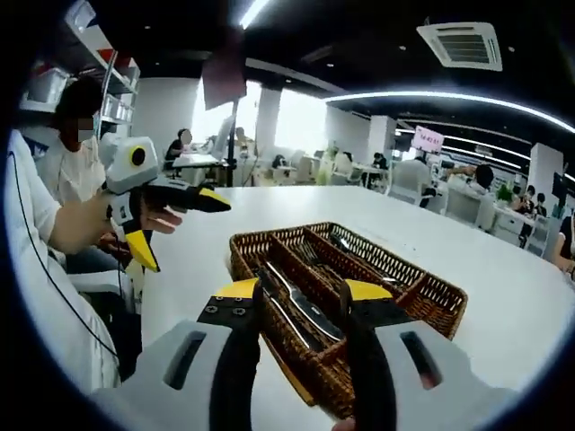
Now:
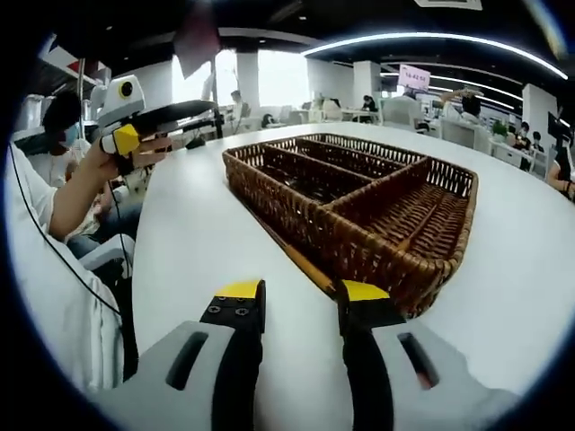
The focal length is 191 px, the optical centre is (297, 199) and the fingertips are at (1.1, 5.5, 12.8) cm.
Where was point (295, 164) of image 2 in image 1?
[299, 271]
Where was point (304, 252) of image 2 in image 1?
[295, 372]
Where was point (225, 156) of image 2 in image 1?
[232, 246]
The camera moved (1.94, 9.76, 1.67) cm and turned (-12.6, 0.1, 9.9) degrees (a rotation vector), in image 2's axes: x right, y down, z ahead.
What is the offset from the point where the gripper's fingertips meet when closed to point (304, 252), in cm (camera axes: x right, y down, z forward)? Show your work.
Match in image 1: (295, 372)
Lens distortion: too large to triangulate
Estimated depth ≈ 15.5 cm
Right of the camera = (x − centre x) × depth / focal length = (304 − 297) × 15.5 / 191 = 0.6 cm
Down from the camera = (y − centre y) × depth / focal length = (252 − 199) × 15.5 / 191 = 4.3 cm
From the fingertips = (right, down, depth) − fingertips = (0.6, 4.3, 15.5) − (1.1, 5.5, 12.8) = (-0.5, -1.2, 2.7) cm
Between the fingers? no
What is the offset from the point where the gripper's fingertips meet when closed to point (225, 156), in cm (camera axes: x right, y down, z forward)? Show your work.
Match in image 1: (232, 246)
Lens distortion: too large to triangulate
Estimated depth ≈ 28.2 cm
Right of the camera ≈ -11.4 cm
Down from the camera ≈ -6.8 cm
From the fingertips = (right, down, depth) − fingertips = (-11.4, -6.8, 28.2) − (1.1, 5.5, 12.8) = (-12.5, -12.3, 15.4) cm
Between the fingers? no
